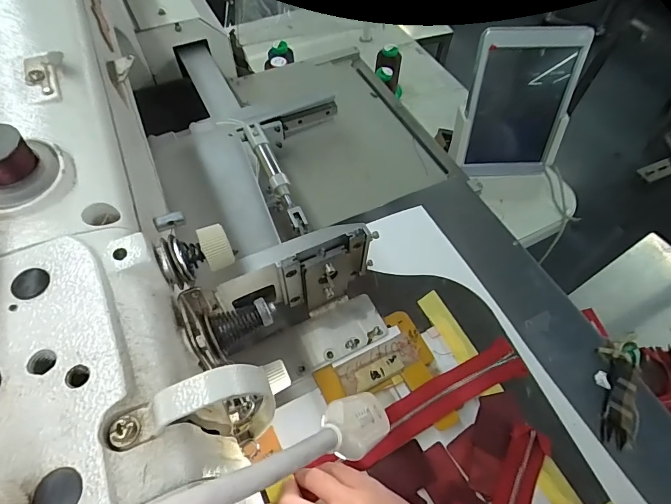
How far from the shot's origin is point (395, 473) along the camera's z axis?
13.51 inches

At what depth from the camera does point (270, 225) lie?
36.9cm

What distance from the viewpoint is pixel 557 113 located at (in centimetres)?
60.7

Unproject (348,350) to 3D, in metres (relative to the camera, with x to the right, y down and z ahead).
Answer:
(0.013, 0.097, 0.388)

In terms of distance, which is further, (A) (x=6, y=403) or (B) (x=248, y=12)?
(B) (x=248, y=12)

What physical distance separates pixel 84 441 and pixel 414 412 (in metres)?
0.30

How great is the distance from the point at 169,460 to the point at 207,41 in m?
0.61

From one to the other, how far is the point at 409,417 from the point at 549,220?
0.48m

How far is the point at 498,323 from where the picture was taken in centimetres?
41.8

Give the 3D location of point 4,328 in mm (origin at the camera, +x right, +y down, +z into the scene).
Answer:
(-113, 26, 134)

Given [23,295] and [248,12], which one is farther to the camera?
[248,12]

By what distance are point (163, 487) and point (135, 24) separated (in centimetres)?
59.2

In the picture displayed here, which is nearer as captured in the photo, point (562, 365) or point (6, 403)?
point (6, 403)

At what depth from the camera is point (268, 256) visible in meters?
0.32

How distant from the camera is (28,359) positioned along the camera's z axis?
0.425ft

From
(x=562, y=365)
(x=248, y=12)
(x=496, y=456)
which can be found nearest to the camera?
(x=496, y=456)

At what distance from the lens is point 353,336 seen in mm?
395

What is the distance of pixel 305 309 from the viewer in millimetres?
403

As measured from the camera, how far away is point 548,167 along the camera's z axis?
0.66 m

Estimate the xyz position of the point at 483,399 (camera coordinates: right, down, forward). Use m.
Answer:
(0.143, 0.142, 0.378)

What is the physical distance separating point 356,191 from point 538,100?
0.32 m

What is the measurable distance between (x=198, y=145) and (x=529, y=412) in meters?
0.41

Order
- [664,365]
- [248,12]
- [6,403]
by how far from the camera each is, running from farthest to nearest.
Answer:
[248,12], [664,365], [6,403]
